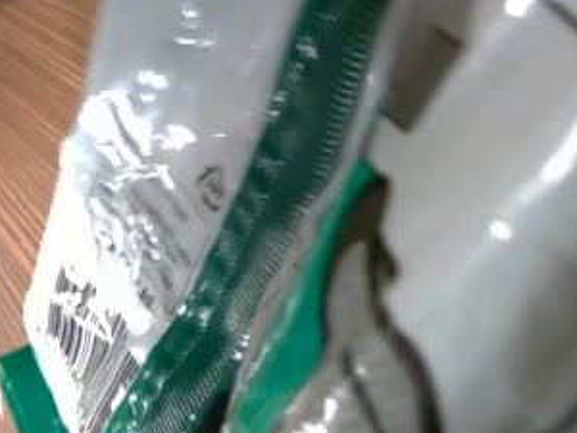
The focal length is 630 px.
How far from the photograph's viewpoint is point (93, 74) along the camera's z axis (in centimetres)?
15.1

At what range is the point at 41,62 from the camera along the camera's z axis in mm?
174

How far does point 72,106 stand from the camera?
16.4 cm

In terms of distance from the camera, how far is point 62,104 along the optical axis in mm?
169

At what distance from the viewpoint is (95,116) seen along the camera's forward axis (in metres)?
0.155
